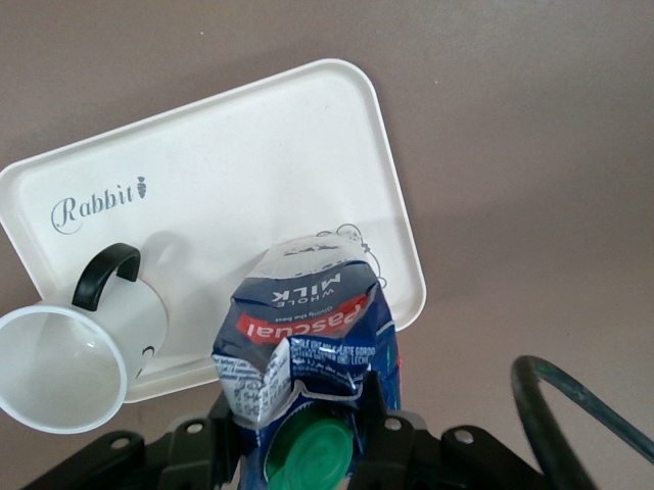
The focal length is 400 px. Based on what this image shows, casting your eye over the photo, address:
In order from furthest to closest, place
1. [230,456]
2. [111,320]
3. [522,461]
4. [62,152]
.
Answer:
[62,152]
[111,320]
[230,456]
[522,461]

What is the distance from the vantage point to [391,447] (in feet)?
0.34

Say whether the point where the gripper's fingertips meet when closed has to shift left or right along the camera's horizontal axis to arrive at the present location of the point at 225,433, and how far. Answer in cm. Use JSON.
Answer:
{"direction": "left", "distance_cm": 2.1}

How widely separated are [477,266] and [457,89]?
0.467 ft

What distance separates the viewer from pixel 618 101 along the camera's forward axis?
11.62 inches

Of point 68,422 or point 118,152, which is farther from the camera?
point 118,152

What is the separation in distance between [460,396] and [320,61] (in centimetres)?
31.1

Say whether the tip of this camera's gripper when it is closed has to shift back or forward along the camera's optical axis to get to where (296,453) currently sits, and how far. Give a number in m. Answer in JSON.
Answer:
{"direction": "back", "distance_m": 0.040}

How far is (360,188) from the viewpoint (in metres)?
0.31

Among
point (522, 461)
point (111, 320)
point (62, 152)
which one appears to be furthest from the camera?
point (62, 152)

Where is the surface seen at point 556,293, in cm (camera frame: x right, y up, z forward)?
(19.4, -4.0, 33.6)

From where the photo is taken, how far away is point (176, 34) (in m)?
0.28

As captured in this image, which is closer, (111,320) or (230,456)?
(230,456)

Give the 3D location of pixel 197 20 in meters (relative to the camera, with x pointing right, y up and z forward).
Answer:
(-0.094, 0.161, 0.280)

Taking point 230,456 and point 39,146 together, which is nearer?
point 230,456

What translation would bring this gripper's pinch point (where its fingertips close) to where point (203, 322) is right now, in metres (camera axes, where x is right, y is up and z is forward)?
(-0.096, -0.005, 0.173)

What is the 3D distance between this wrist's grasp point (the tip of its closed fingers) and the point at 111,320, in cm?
16.5

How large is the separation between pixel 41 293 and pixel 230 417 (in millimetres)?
283

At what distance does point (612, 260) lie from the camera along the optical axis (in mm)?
329

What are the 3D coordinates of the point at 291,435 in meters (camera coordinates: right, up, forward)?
(-0.012, -0.060, 0.125)

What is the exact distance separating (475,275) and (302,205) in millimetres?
156

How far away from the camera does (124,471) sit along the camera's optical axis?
101mm

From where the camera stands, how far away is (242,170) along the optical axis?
304 mm

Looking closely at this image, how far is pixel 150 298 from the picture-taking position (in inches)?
12.42

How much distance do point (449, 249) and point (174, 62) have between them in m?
0.26

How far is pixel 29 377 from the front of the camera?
28.0cm
